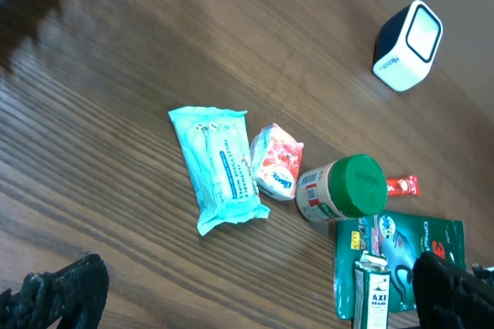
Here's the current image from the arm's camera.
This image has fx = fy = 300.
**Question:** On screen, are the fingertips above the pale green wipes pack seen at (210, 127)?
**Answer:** No.

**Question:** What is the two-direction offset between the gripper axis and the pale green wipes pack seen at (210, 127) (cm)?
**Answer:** Left by 4.9 centimeters, then down by 2.3 centimeters.

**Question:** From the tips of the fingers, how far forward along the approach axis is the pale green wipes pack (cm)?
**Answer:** 20.7 centimeters.

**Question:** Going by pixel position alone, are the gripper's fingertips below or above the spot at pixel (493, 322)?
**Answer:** Above.

